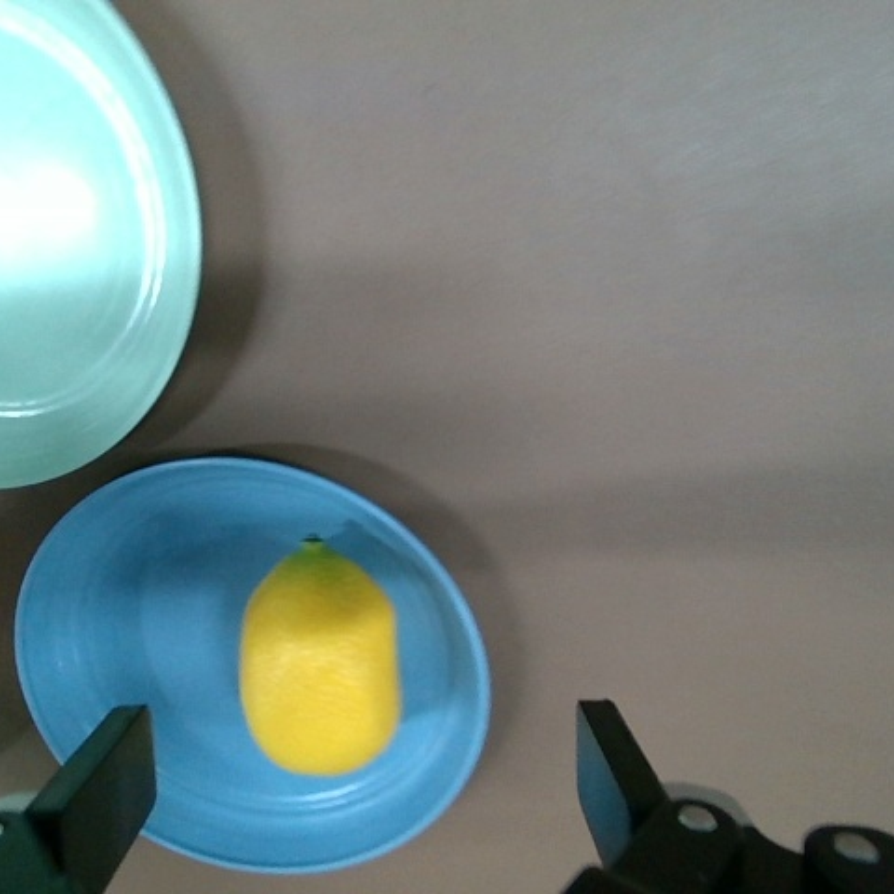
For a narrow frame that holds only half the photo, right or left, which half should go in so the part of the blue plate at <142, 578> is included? left
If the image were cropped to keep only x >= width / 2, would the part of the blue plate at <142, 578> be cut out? yes
